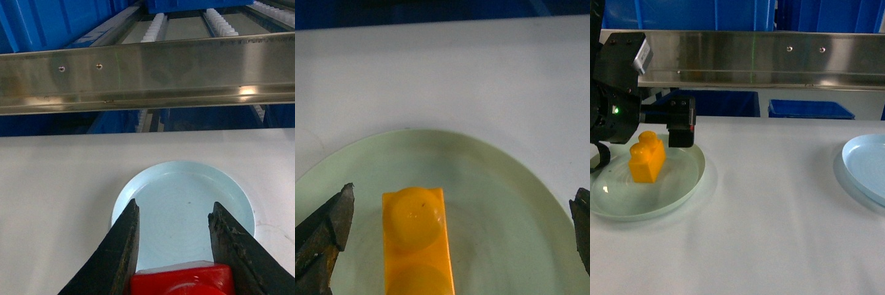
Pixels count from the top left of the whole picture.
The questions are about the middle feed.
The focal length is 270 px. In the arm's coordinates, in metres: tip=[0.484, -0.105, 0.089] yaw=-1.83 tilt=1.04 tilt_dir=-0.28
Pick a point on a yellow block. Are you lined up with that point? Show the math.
Yellow block: pixel (415, 238)
Spot straight below the gripper: (450, 234)
Gap right in the image ≈ -0.017 m
Gap up in the image ≈ -0.011 m
Image right, in the arm's axes = (cos(yaw), sin(yaw)) = (cos(-1.83), sin(-1.83)) = (-0.256, -0.967)
Image up, in the arm's axes = (-sin(yaw), cos(yaw)) = (0.967, -0.256)
Move = gap right · image right + gap up · image up = -0.017 · (-0.256, -0.967) + (-0.011) · (0.967, -0.256) = (-0.006, 0.019) m
New position = tip + move = (0.484, -0.105) + (-0.006, 0.019) = (0.478, -0.086) m
Length of the move = √((-0.006)² + 0.019²) = 0.01992 m
Lined up (within 0.02 m)? 0.01992 < 0.02, so yes
